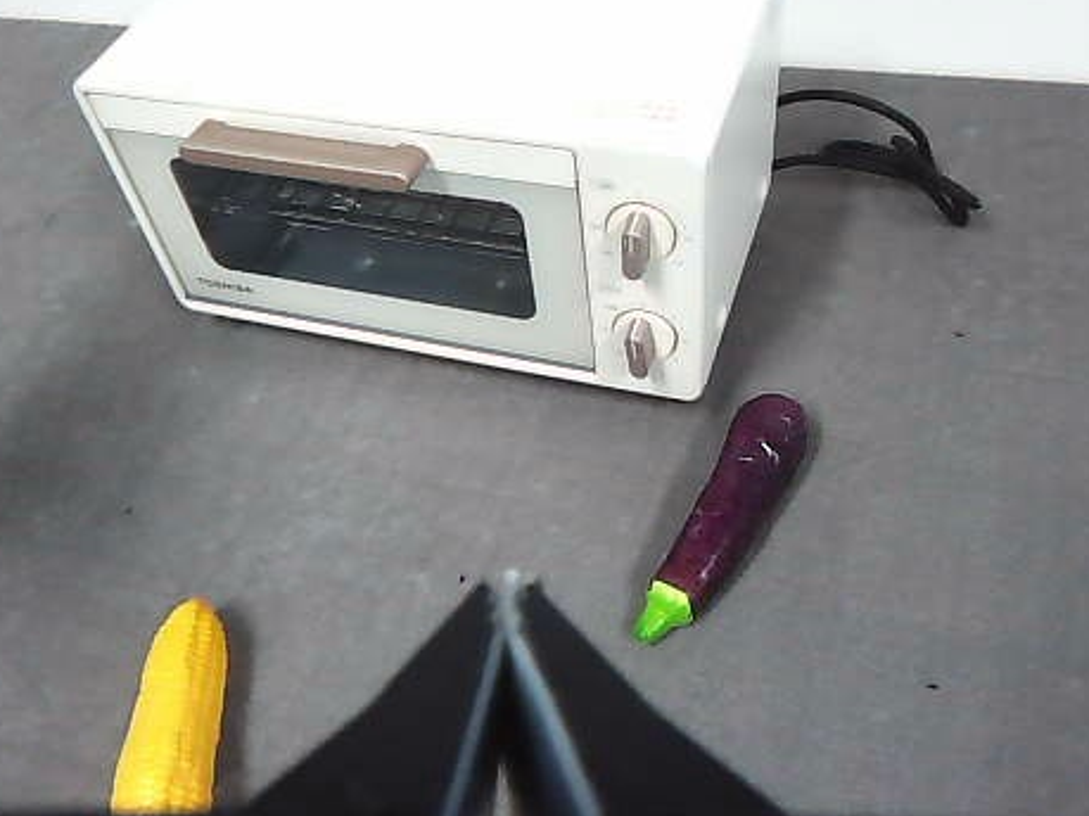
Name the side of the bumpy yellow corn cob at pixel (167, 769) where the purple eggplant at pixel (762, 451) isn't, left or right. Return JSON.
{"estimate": "left"}
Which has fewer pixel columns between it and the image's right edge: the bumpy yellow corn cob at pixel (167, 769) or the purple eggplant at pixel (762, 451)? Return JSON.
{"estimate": "the purple eggplant"}
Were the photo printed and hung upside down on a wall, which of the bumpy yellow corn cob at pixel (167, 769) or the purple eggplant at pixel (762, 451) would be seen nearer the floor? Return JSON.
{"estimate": "the purple eggplant"}
